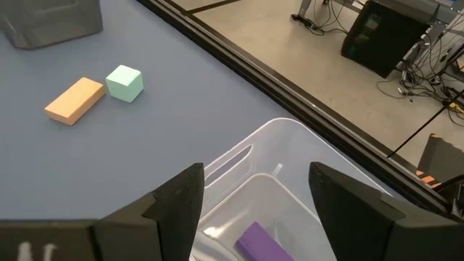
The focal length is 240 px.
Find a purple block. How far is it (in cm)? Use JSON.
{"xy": [258, 247], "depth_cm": 20.0}
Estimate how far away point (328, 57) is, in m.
2.095
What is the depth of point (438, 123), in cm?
176.3
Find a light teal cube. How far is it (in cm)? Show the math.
Position in the image: (125, 80)
Opposite edges: (119, 99), (130, 67)
Size in pixels = √((130 - 119)² + (99 - 67)²) = 34 px
Physical size ≈ 4.2 cm
Depth = focal length · physical size / size in pixels = 240 · 4.2 / 34 = 29.6 cm
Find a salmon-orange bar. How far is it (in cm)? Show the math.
Position in the image: (67, 109)
Opposite edges: (55, 119), (99, 82)
Size in pixels = √((99 - 55)² + (119 - 82)²) = 57 px
Physical size ≈ 6.3 cm
Depth = focal length · physical size / size in pixels = 240 · 6.3 / 57 = 26.5 cm
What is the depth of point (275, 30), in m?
2.244
